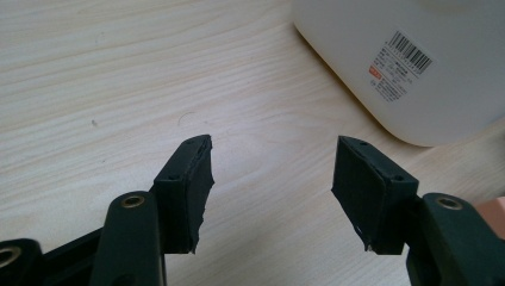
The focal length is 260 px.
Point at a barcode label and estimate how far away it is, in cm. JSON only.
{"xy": [400, 44], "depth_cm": 13.5}
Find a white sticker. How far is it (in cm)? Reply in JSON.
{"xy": [400, 64], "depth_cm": 13.9}
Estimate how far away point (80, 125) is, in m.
0.16
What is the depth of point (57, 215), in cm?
13.4
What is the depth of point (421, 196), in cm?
15.9
